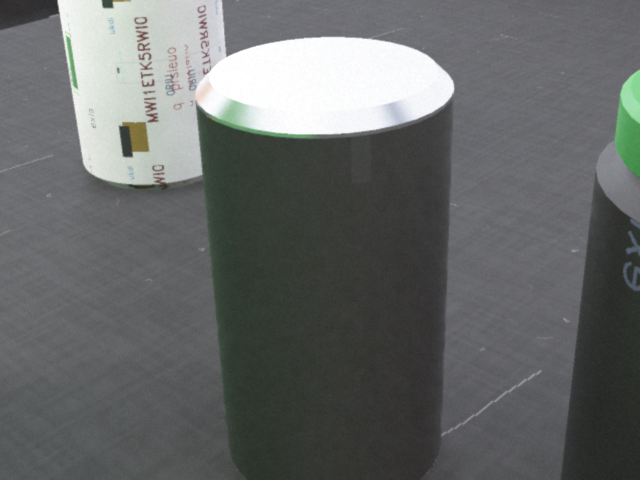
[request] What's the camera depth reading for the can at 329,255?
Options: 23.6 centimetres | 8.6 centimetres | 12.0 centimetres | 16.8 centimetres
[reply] 23.6 centimetres
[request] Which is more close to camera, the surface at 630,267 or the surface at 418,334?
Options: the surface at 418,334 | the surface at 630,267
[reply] the surface at 630,267
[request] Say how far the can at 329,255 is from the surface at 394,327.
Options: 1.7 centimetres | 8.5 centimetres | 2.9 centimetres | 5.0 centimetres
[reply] 2.9 centimetres
